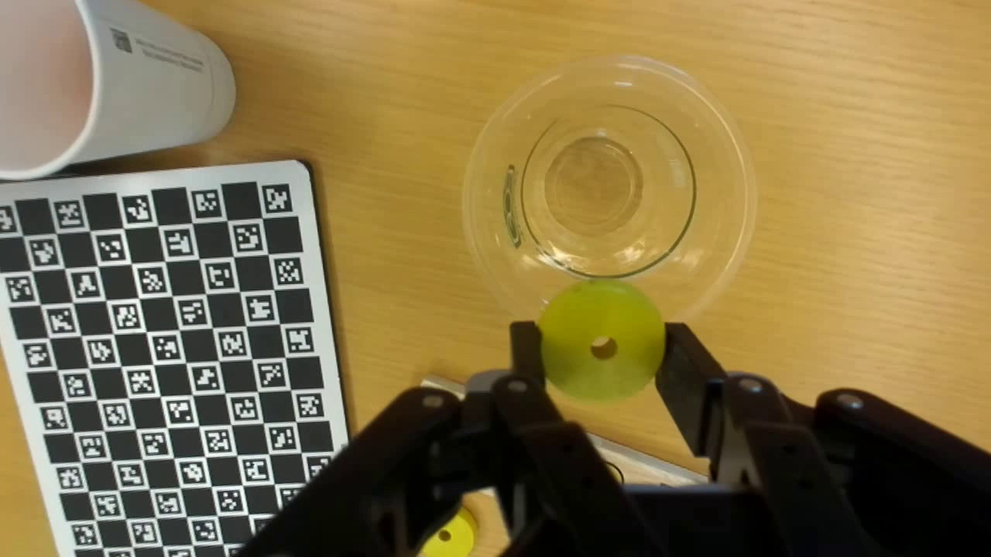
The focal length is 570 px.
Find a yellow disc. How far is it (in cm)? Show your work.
Position in the image: (602, 321)
Edge pixels: (594, 281), (613, 400)
Size in pixels = sqrt((613 - 594)^2 + (400 - 281)^2) = 121 px
Actual size: about 3.5 cm
Depth = focal length * actual size / size in pixels = 570 * 3.5 / 121 = 16.5 cm
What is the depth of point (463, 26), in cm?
27.9
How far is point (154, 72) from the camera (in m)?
0.229
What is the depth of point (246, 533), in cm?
35.3
